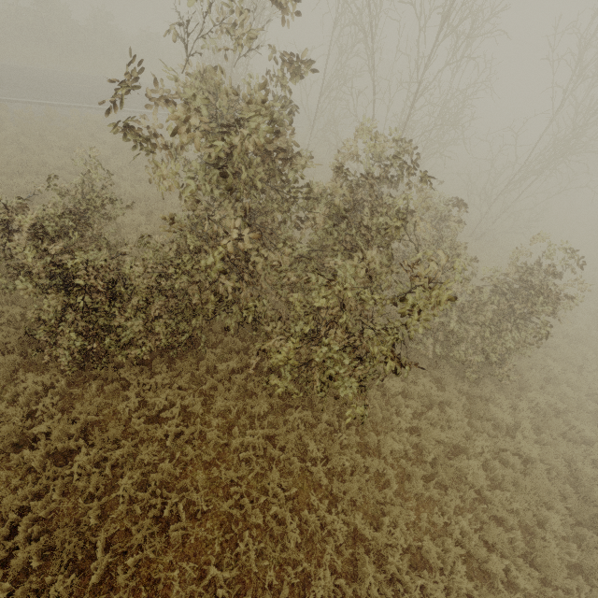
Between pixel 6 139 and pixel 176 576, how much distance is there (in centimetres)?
1990

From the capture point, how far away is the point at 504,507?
7.59 metres

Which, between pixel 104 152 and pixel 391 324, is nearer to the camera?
pixel 391 324

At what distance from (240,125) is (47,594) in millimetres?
8578

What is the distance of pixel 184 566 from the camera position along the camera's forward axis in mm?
5754

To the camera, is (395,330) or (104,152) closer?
(395,330)

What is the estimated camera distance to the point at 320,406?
8398 mm

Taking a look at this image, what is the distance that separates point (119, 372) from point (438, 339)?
9.62m

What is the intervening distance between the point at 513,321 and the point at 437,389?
10.4ft

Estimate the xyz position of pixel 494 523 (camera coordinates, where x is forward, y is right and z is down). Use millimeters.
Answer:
(7152, 4683, 5375)

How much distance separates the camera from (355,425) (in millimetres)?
8531

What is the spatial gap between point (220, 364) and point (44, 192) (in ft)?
37.4

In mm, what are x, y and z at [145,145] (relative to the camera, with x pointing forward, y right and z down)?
(16766, -8619, -8619)

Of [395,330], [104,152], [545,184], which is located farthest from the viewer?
[545,184]

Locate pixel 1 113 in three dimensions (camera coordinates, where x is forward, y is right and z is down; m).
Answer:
(15.29, -15.22, -9.48)

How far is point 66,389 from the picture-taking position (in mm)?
7441

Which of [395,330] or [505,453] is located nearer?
[395,330]

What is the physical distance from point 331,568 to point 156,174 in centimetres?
852

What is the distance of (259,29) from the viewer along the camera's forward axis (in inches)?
181

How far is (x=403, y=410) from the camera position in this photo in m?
8.90

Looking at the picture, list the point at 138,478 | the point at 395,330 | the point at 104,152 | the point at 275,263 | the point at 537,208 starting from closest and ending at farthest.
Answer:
the point at 395,330 → the point at 275,263 → the point at 138,478 → the point at 104,152 → the point at 537,208

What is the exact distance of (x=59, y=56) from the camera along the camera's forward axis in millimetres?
25312

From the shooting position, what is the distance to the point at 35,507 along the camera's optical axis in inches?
221
